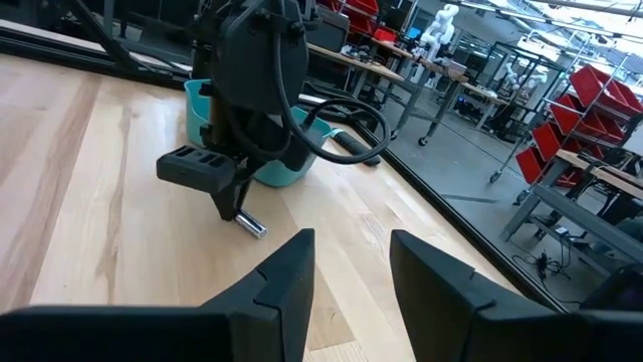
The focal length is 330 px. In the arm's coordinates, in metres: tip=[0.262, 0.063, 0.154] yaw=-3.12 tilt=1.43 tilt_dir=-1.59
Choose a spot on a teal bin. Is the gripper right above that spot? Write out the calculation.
Teal bin: pixel (273, 175)
Where the gripper would land: below the image
Error right in the image: about -0.037 m
Error up in the image: about 0.305 m
Image right, in the arm's axes = (cos(yaw), sin(yaw)) = (cos(-3.12), sin(-3.12)) = (-1.000, -0.022)
Image up, in the arm's axes = (-sin(yaw), cos(yaw)) = (0.022, -1.000)
Move = error right * image right + error up * image up = -0.037 * (-1.000, -0.022) + 0.305 * (0.022, -1.000) = (0.044, -0.304) m
Goal = tip + move = (0.262, 0.063) + (0.044, -0.304) = (0.306, -0.241) m
Distance to move = sqrt(0.044^2 + (-0.304)^2) = 0.307 m
Lined up (within 0.02 m)? 0.307 >= 0.02, so no
